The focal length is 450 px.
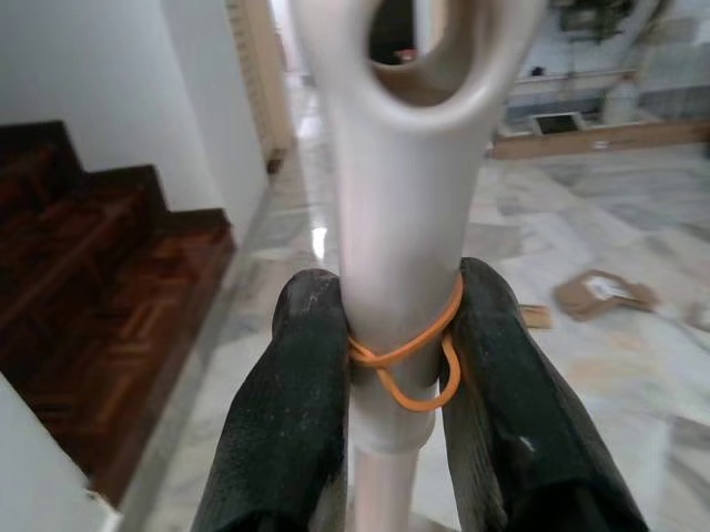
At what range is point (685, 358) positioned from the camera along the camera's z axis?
103.5cm

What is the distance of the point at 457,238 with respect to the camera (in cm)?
7.8

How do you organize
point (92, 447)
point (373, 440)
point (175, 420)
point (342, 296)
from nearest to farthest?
point (342, 296) < point (373, 440) < point (92, 447) < point (175, 420)

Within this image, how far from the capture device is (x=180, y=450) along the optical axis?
973 millimetres

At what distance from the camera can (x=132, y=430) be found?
842 mm

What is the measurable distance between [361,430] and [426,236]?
0.05 metres

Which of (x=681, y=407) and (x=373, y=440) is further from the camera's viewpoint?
(x=681, y=407)

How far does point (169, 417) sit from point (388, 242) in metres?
1.04

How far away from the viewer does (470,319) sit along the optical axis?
0.247 ft

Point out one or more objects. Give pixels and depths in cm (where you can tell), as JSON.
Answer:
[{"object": "white broom handle", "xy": [406, 221], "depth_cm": 6.7}, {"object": "orange rubber band", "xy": [417, 341]}]

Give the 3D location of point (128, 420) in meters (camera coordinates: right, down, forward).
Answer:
(-0.433, 0.293, 0.847)

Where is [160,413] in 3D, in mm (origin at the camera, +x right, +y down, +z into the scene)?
(-410, 309, 933)

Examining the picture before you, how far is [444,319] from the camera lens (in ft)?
0.25

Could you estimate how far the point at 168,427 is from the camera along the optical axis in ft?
3.14

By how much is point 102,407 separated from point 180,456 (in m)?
0.20

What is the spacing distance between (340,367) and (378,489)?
0.07 meters

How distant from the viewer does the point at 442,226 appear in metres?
0.07

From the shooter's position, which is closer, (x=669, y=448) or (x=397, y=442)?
(x=397, y=442)
